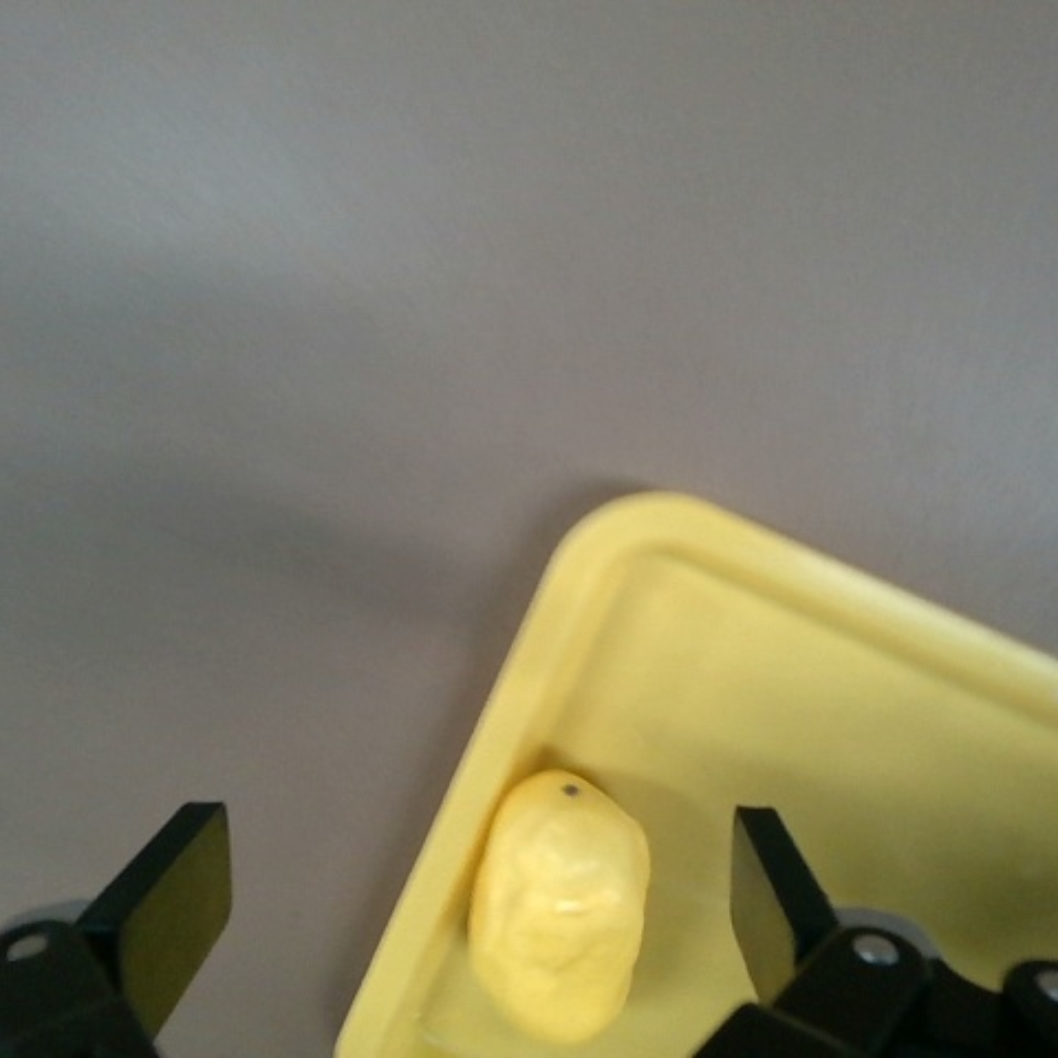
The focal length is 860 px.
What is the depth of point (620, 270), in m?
0.267
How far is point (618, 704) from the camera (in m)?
0.292
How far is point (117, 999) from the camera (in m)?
0.088
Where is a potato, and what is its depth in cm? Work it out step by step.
Location: (560, 904)
Edge pixels: (471, 889), (644, 924)
Apparent size = sqrt((644 - 471)**2 + (924 - 889)**2) = 177 px
Physical size ~ 5.8 cm
Distance from the camera = focal length * physical size / apparent size = 860 * 5.8 / 177 = 28.2 cm
